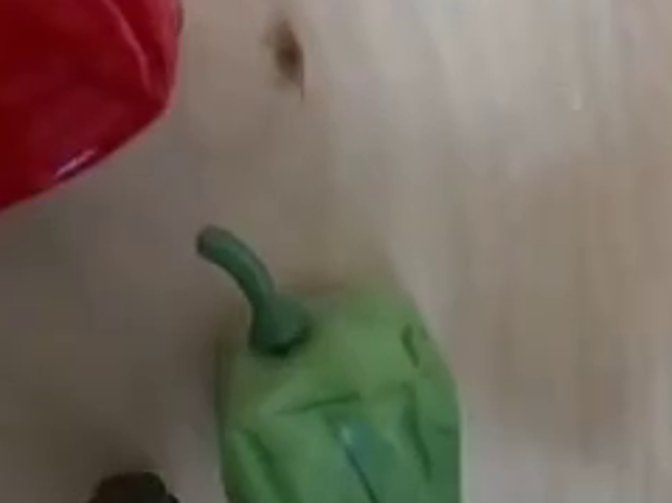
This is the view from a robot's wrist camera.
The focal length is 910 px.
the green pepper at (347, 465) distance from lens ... 3.2 inches
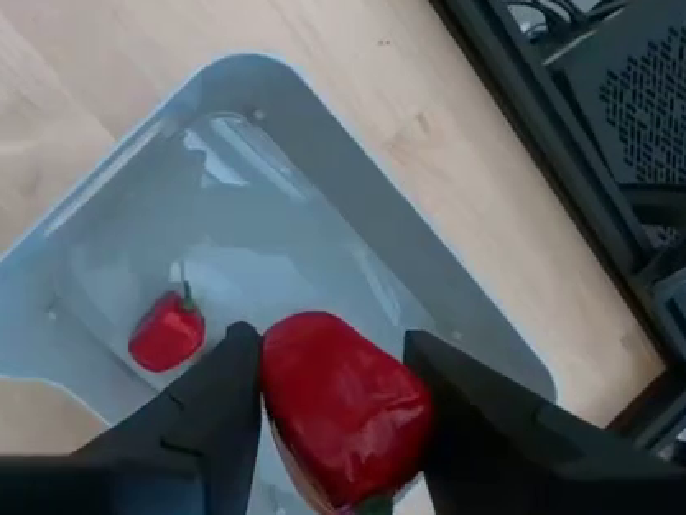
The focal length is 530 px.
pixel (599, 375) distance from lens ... 13.4 inches
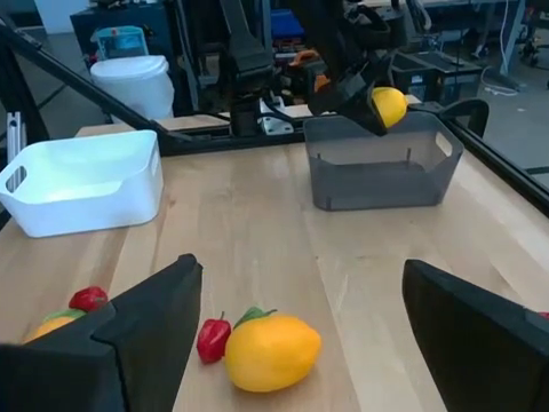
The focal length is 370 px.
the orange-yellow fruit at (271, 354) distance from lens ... 11.0 inches
